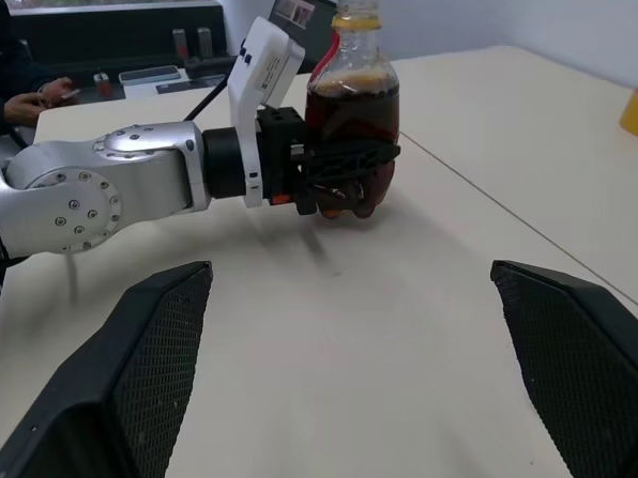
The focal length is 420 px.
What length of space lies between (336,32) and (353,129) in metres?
0.06

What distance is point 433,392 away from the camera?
0.739 feet

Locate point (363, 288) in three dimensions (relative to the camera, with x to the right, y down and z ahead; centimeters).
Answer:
(3.0, 3.3, 28.6)

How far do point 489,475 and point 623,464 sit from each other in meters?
0.15

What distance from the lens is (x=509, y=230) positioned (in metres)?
0.34

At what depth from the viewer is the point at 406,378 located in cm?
23.2

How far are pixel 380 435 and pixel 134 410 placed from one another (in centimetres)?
17.2

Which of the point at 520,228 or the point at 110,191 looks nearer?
the point at 110,191

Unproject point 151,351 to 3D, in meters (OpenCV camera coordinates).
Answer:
(-0.027, 0.018, 0.067)

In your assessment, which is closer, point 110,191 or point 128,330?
point 128,330

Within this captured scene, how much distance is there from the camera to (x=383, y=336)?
25.4cm

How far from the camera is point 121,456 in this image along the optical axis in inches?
2.32

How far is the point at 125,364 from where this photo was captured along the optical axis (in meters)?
0.06

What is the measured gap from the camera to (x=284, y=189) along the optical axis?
29.6cm

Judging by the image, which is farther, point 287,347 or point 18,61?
point 18,61

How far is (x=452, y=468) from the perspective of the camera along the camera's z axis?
0.20 metres

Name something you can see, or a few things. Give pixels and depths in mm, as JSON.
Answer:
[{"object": "dark drink", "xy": [352, 110], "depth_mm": 277}]
